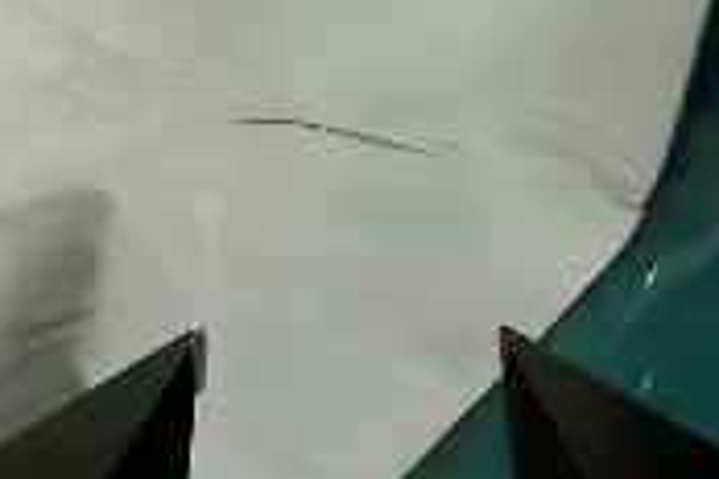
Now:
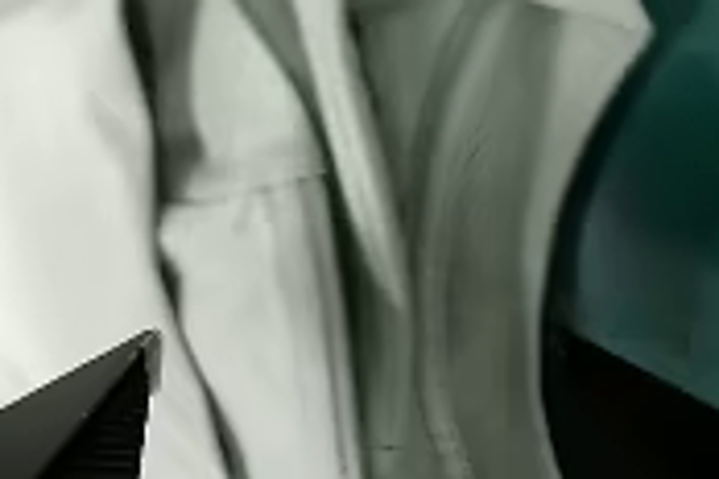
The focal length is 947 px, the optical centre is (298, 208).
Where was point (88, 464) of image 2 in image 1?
on the gripper
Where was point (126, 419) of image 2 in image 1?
on the gripper
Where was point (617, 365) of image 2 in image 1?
on the gripper
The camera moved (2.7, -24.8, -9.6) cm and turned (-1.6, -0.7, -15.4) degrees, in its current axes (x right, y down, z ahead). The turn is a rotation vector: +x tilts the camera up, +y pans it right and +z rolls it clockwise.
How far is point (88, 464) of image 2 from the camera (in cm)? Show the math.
Same point in image 1: it moves with the camera, so can't triangulate
Depth: about 16.3 cm
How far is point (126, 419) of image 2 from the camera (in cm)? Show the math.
Same point in image 1: it moves with the camera, so can't triangulate
Depth: about 18.0 cm
